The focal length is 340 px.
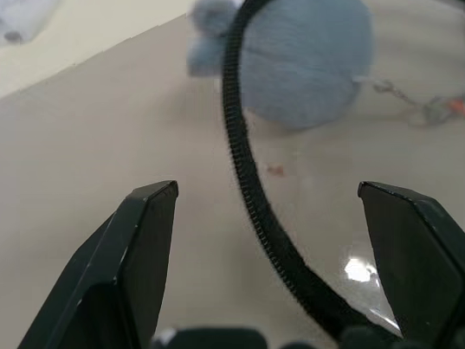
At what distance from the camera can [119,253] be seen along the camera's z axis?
6.5 centimetres

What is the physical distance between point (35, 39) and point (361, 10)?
304mm

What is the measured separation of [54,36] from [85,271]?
32.4 cm

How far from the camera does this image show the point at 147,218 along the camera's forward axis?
74mm

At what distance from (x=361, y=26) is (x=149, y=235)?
137 mm

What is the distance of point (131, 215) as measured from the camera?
0.240 ft

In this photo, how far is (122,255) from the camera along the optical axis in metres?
0.06

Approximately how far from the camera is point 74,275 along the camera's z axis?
6.2cm

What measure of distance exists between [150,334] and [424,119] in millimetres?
161

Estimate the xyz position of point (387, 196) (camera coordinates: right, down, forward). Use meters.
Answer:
(0.040, 0.006, 0.087)

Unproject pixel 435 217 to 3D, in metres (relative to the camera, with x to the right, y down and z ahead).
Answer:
(0.043, 0.009, 0.071)

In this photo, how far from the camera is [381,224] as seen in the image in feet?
0.30

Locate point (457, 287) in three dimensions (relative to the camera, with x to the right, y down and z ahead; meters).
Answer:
(0.041, 0.021, 0.061)

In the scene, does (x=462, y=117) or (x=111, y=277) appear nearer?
(x=111, y=277)

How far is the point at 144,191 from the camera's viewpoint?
86mm

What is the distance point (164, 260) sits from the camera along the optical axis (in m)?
0.09

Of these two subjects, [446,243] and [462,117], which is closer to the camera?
[446,243]

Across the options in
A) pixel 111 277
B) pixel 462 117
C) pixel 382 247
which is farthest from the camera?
pixel 462 117

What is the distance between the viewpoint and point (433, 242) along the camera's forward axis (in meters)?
0.07

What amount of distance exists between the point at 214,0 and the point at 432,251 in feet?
0.41

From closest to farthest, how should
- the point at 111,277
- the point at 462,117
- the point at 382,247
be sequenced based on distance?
the point at 111,277
the point at 382,247
the point at 462,117

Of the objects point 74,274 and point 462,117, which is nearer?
point 74,274

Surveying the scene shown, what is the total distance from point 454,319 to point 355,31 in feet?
0.43
